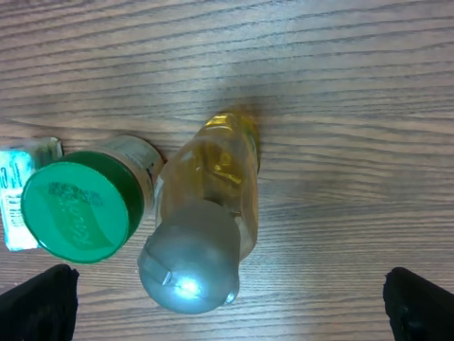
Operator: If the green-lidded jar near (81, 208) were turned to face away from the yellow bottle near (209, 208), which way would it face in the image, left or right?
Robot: Left.
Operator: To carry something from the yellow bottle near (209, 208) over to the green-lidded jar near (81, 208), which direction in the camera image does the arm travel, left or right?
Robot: Left.
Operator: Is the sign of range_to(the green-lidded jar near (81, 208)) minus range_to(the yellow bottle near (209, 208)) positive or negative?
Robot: Positive.
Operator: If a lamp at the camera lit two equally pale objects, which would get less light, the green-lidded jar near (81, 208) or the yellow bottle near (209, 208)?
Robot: The green-lidded jar.
